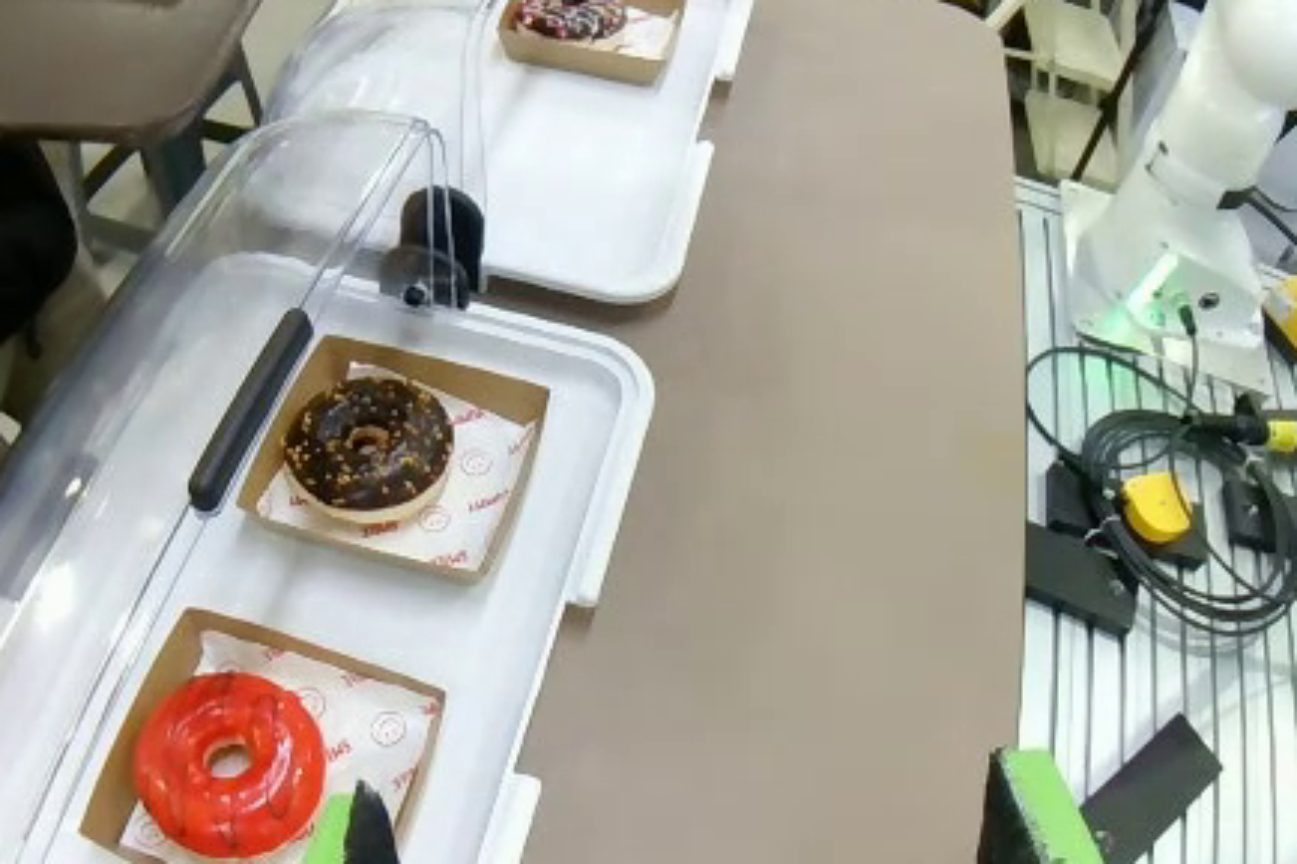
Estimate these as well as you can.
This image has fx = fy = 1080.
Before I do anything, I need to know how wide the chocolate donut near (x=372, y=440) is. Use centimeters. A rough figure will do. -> 9 cm
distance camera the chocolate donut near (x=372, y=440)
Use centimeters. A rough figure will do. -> 59 cm
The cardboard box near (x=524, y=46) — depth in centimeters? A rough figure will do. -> 83 cm
